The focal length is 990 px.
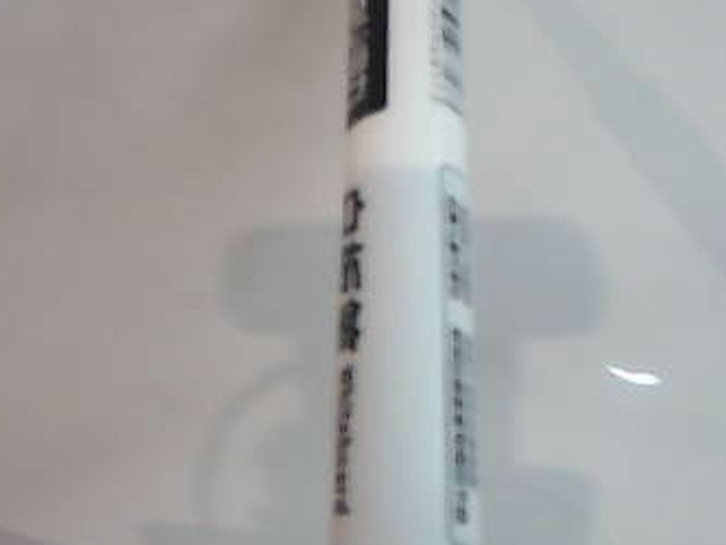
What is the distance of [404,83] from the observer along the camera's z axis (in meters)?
0.124

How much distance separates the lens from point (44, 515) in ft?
1.265

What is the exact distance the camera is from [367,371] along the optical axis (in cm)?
10.6

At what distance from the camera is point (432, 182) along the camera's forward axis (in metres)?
0.117

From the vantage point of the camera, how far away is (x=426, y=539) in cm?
9.6

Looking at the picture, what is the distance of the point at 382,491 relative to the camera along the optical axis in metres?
0.098
